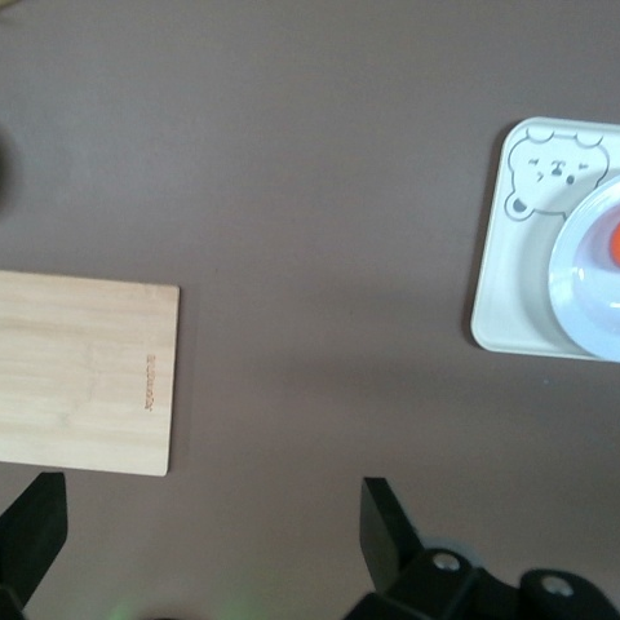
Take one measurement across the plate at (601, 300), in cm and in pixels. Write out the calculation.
Physical span ≈ 20.3 cm
Edge pixels: (601, 186), (601, 358)
Span in pixels = 358 − 186 = 172 px
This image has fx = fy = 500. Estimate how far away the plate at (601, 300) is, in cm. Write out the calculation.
Depth = focal length × physical span / span in pixels = 500 × 20.3 / 172 = 59.0 cm
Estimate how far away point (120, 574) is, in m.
0.660
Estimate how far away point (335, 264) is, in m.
0.585
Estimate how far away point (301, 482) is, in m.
0.636
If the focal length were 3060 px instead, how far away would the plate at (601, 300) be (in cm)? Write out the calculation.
Depth = focal length × physical span / span in pixels = 3060 × 20.3 / 172 = 361.2 cm
